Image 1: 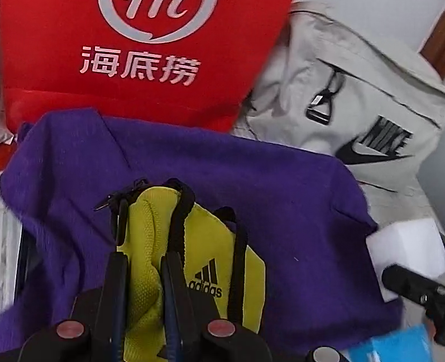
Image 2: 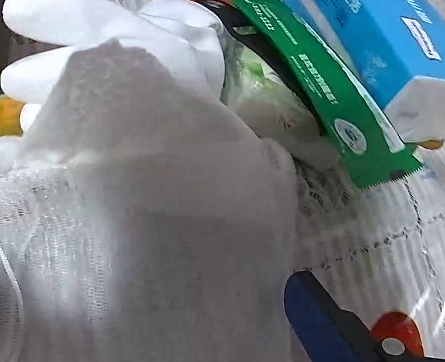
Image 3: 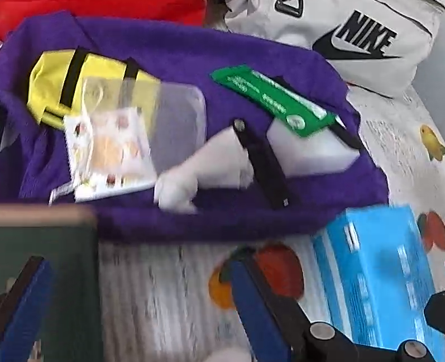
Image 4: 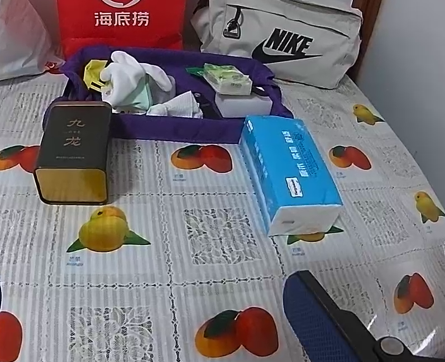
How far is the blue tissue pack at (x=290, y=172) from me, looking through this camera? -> 0.393 m
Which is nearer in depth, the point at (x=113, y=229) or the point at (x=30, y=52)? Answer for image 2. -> The point at (x=113, y=229)
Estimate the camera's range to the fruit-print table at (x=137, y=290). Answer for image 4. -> 0.317 m
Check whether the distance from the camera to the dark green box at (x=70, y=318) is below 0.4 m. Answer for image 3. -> Yes
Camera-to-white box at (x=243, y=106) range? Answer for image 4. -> 0.522 m
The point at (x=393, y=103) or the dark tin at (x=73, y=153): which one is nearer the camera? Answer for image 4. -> The dark tin at (x=73, y=153)
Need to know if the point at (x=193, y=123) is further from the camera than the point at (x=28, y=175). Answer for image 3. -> Yes
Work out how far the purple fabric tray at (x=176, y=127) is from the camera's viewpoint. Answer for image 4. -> 0.459 m
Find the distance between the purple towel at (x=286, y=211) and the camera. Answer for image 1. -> 0.353 m
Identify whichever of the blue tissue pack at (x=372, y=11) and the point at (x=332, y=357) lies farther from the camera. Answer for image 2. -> The blue tissue pack at (x=372, y=11)
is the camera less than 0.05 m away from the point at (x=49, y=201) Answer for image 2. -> No
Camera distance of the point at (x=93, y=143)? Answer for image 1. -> 0.265 m
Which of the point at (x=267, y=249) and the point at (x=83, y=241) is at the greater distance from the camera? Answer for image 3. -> The point at (x=267, y=249)
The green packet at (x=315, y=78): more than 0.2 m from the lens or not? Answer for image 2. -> No
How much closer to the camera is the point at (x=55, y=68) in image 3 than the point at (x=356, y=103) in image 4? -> 0.432 m
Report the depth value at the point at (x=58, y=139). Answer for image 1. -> 0.254 m
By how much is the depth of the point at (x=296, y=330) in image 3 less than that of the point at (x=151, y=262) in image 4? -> 0.261 m
